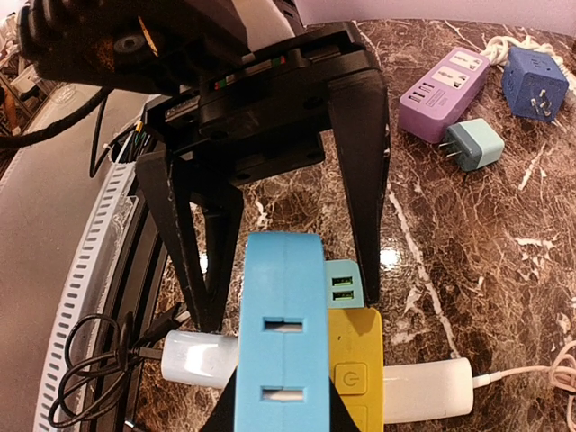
<question>Keeping the dark-blue cube plug visible while masking the yellow block @ [356, 350], from which side of the image should a card slide in: left or right? Format: JSON</question>
<answer>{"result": "left"}</answer>
<question>Which half of the picture would contain the dark-blue cube plug, left or right, after a flip that keeps the top and bottom edges where they are? Format: JSON</question>
<answer>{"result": "left"}</answer>
<question>Would the yellow block @ [356, 350] need a longer hook than the dark-blue cube plug to pull it in to the camera? Format: JSON</question>
<answer>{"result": "no"}</answer>
<question>Suppose the photo is turned upside down. Does the yellow block @ [356, 350] end up nearer the top than the purple power strip? Format: JSON</question>
<answer>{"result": "yes"}</answer>
